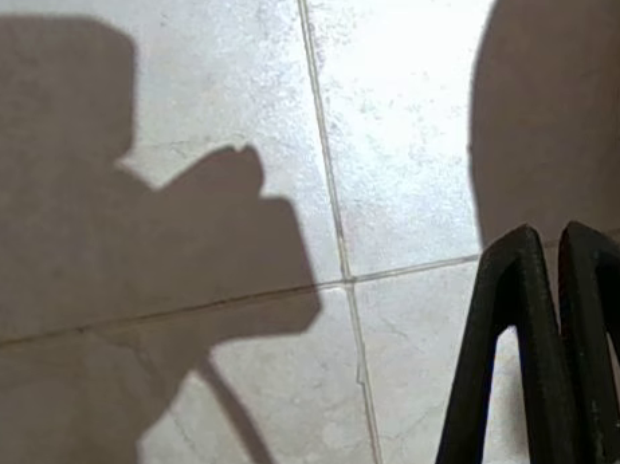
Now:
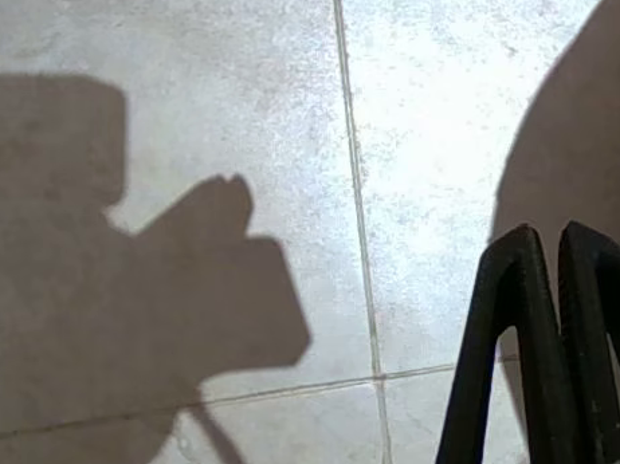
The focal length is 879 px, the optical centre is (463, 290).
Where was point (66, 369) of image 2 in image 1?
[11, 282]
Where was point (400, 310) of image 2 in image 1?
[367, 207]
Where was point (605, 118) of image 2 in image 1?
out of view
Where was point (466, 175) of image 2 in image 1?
[432, 57]
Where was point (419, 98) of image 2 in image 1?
out of view
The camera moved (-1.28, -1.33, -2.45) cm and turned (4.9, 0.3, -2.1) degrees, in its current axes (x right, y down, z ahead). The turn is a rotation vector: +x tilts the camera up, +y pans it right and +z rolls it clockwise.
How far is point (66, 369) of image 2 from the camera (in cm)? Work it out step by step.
In image 1: (11, 282)
Lens distortion: small
Without the rotation = (11, 282) rotated by (-4.9, -0.3, 2.1) degrees = (3, 341)
Parallax in x = 3 − 66 = -63 px
Pixels from centre = 3 − 463 = -460 px
Depth = (focal length × move right − pixels from centre × move ahead) ÷ parallax = (879 × (-1.28) − (-460) × (-2.45)) ÷ (-63) = (-1125.12 − 1127) ÷ (-63) = -2252.12 ÷ (-63) = 35.7 cm
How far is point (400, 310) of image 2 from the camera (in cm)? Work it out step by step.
In image 1: (367, 207)
Lens distortion: small
Without the rotation = (367, 207) rotated by (-4.9, -0.3, 2.1) degrees = (365, 279)
Parallax in x = 365 − 400 = -35 px
Pixels from centre = 365 − 463 = -98 px
Depth = (focal length × move right − pixels from centre × move ahead) ÷ parallax = (879 × (-1.28) − (-98) × (-2.45)) ÷ (-35) = (-1125.12 − 240.1) ÷ (-35) = -1365.22 ÷ (-35) = 39.0 cm
